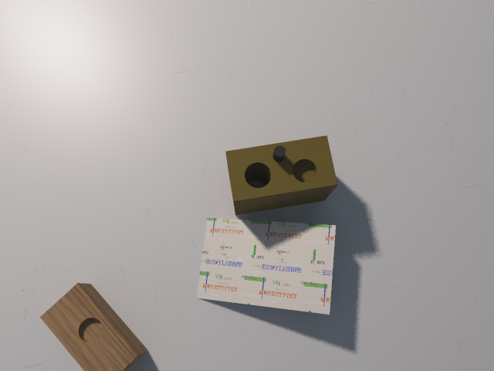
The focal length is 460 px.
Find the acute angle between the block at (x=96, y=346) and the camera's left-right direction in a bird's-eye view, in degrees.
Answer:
46°
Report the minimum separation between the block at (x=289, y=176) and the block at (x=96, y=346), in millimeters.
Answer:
160 millimeters
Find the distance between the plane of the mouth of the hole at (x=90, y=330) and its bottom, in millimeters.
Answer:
6 millimeters
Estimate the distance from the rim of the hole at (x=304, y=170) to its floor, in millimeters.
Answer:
11 millimeters
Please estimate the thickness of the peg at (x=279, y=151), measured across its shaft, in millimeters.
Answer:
11 millimeters
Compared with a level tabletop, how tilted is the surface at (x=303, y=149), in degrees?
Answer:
0°
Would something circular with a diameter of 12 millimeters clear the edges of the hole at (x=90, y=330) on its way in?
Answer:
yep
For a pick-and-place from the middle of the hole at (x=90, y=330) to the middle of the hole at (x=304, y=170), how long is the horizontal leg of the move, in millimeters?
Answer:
250 millimeters
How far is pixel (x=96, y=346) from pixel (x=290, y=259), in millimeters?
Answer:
202 millimeters
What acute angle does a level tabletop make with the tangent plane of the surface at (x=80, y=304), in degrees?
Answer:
0°
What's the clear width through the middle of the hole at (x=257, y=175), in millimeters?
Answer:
25 millimeters
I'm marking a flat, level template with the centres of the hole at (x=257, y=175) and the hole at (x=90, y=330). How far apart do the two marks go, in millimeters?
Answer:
213 millimeters
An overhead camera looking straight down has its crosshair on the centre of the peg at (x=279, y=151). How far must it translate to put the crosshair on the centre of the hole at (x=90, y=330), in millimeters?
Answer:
240 millimeters
